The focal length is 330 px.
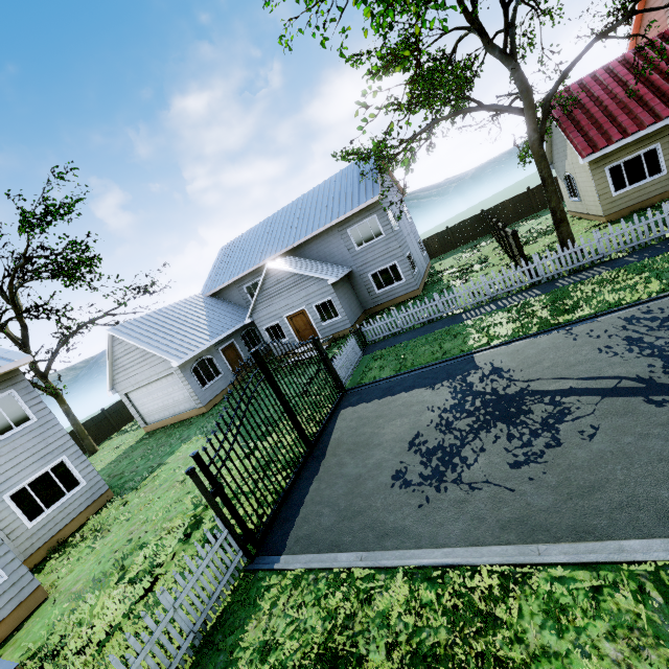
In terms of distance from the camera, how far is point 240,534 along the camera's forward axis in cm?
804

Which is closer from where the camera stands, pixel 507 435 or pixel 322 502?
pixel 507 435

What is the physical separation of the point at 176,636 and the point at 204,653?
1.81 feet

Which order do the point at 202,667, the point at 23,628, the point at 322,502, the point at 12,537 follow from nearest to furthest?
the point at 202,667 → the point at 322,502 → the point at 23,628 → the point at 12,537

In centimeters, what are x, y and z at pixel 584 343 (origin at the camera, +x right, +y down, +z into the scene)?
(633, 22, 846)

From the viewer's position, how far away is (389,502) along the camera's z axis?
669 centimetres

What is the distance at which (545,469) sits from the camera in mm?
5691

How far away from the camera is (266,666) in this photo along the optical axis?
4750 mm

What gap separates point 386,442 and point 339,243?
1521 centimetres

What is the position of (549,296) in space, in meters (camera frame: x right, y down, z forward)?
(7.52, -1.34, 11.71)

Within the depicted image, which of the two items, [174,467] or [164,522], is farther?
[174,467]

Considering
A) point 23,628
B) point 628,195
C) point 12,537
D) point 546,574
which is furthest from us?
point 628,195

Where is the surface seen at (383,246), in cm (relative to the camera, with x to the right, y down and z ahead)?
(295, -537, 2033)

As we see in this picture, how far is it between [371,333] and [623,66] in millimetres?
17288

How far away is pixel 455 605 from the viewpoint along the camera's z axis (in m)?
4.45

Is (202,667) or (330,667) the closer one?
(330,667)

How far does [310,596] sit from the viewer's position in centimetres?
559

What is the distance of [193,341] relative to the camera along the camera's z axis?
19.9 metres

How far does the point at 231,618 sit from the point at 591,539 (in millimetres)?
5884

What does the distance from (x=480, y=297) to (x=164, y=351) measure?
53.8ft

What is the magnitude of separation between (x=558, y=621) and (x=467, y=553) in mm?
1353

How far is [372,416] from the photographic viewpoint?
33.3 feet

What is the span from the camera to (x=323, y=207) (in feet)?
72.5
